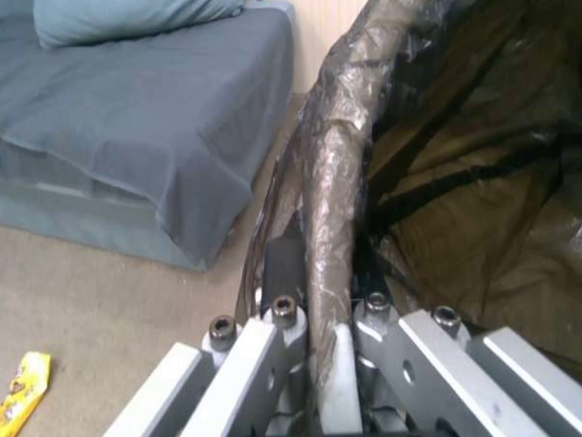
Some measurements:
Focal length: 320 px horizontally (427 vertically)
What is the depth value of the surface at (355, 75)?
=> around 11.9 cm
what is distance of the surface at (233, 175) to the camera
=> around 67.6 cm
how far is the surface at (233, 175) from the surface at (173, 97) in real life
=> around 18.7 cm
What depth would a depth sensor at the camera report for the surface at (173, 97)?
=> around 68.8 cm
